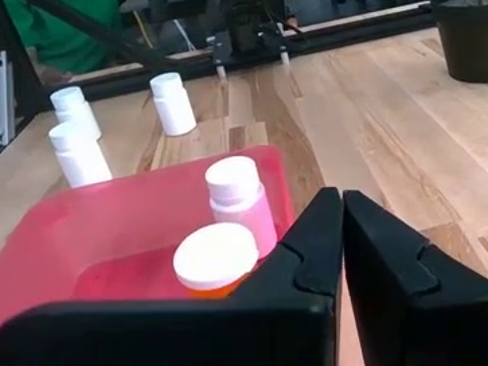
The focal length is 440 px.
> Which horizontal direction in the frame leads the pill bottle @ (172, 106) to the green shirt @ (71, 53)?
left
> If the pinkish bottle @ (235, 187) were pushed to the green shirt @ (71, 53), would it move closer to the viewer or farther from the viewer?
farther
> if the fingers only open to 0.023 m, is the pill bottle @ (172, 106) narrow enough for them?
No
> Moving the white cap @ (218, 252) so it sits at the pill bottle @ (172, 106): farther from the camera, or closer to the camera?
farther
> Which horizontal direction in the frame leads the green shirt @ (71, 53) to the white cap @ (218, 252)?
right
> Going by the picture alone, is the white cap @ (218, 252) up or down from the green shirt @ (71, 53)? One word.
down
